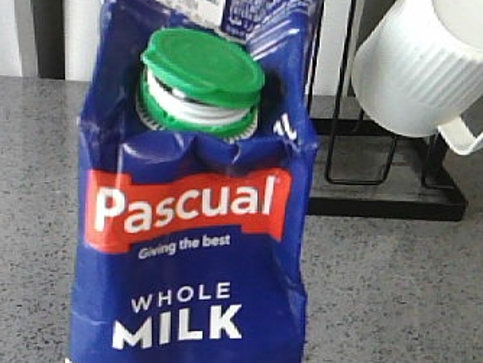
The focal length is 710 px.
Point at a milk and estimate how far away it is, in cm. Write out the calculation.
Position in the image: (188, 268)
Edges: (77, 254), (299, 268)
Size in the image = √((299 - 77)² + (268 - 254)²) = 222 px
Actual size ≈ 5.9 cm
Depth = focal length · actual size / size in the image = 710 · 5.9 / 222 = 18.9 cm
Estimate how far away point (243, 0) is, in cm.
20.8
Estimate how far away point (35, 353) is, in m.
0.36
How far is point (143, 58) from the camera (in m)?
0.17
